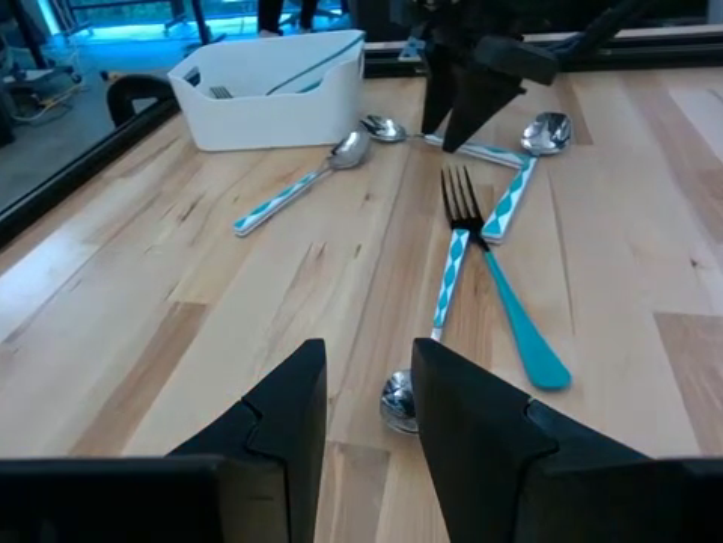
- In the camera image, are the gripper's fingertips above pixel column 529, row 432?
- Yes.
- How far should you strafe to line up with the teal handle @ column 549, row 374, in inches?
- It's 4.1 inches to the right.
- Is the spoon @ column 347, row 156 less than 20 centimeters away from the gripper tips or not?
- no
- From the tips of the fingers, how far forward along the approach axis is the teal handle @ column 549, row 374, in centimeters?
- Something like 11.9 centimeters.
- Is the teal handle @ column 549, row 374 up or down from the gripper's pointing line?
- It's down.
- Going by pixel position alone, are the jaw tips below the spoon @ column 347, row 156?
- Yes.
